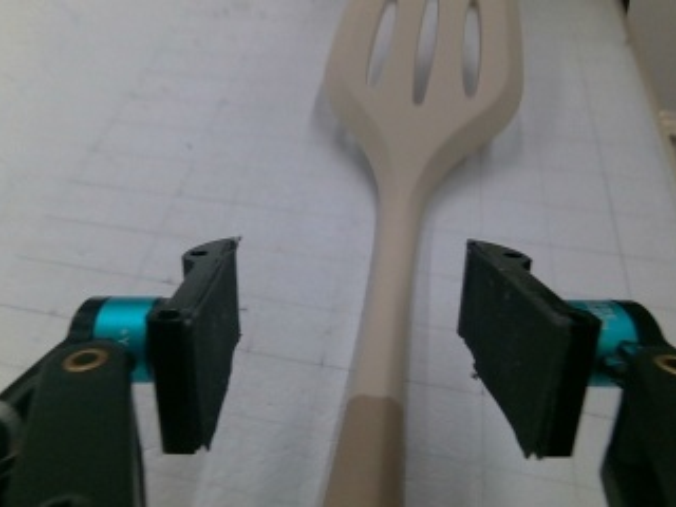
| distance the spatula at column 408, row 212 to the surface at column 315, row 286 (cm) | 4.4 |
| distance the surface at column 117, row 134 to the surface at column 275, row 123 (cm) | 7.2 |
| distance the surface at column 620, row 328 to the surface at column 134, row 121 (cm) | 20.4 |
| distance the surface at column 62, row 119 to the surface at column 446, row 218 (cm) | 18.1 |
| depth reading for the spatula at column 408, row 212 (cm) | 17.0 |
| the surface at column 275, row 123 distance from viewpoint (cm) | 20.5 |
| the surface at column 62, row 119 z-depth (cm) | 20.8 |
